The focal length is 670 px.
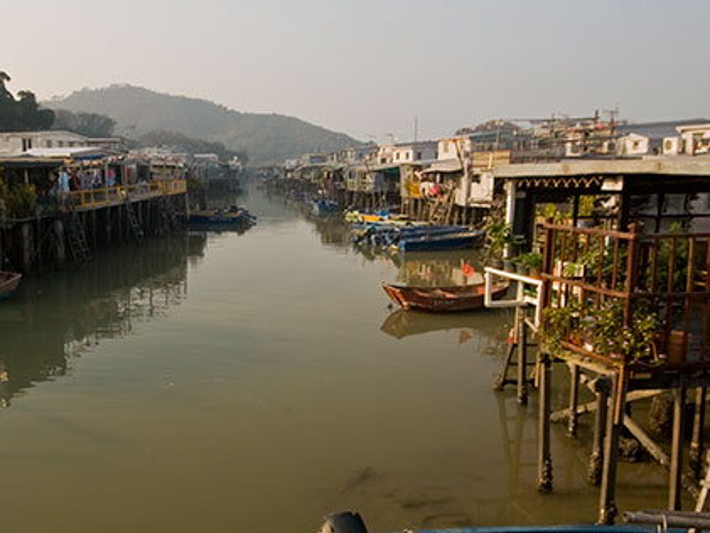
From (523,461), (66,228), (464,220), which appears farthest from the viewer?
(464,220)

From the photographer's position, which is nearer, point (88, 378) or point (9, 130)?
point (88, 378)

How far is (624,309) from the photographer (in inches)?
355

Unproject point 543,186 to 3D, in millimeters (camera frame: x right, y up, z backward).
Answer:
(3428, 1510, -12922)

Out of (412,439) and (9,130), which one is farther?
(9,130)

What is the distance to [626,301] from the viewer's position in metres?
8.97

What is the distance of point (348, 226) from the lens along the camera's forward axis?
54.9 metres

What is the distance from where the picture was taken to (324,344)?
19874 mm

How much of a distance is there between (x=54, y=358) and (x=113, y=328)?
3584 millimetres

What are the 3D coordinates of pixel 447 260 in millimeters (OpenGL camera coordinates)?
(4724, 371, -36425)

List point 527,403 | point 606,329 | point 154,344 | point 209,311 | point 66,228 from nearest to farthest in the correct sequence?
point 606,329 < point 527,403 < point 154,344 < point 209,311 < point 66,228

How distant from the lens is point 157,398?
15.0m

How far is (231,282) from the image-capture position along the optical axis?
29925 millimetres

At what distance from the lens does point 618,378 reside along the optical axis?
9238mm

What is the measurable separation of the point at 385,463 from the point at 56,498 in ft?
18.2

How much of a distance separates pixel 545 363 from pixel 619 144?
115 ft

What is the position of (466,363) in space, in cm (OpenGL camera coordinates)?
(284, -253, -1847)

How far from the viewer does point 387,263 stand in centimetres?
3607

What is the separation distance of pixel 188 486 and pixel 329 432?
331 cm

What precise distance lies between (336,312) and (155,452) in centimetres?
1247

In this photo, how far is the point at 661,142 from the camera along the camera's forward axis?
134ft

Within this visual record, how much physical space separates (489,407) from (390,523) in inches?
218
